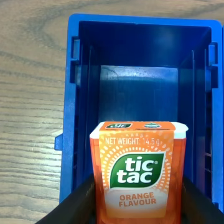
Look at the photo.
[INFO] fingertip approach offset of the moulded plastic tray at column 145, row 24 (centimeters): 7.0
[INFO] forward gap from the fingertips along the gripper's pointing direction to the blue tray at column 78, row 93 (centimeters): 4.7
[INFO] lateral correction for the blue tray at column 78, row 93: left
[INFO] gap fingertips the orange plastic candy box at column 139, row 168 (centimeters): 2.3
